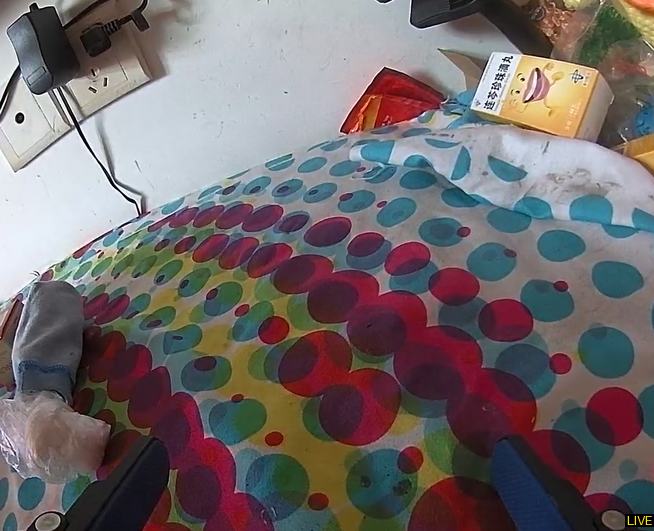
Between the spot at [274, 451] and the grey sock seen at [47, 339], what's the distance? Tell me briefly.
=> Somewhere around 16.6 centimetres.
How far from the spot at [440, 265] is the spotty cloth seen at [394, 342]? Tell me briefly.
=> Best guess: 4.9 centimetres.
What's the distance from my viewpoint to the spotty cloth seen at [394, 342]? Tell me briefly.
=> Maybe 15.3 centimetres.
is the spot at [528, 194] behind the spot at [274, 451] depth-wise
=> yes
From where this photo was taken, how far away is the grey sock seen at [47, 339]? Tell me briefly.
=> That's 18.8 centimetres.
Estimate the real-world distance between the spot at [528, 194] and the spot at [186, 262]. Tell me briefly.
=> About 22.0 centimetres apart.
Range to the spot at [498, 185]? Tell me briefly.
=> I'd estimate 19.8 centimetres.
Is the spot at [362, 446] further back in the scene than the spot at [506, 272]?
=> no
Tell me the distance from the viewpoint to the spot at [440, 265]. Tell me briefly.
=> It's roughly 18.0 centimetres from the lens.
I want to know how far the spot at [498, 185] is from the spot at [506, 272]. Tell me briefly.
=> Roughly 6.0 centimetres in a straight line.
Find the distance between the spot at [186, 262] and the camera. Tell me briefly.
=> I'd estimate 25.6 centimetres.
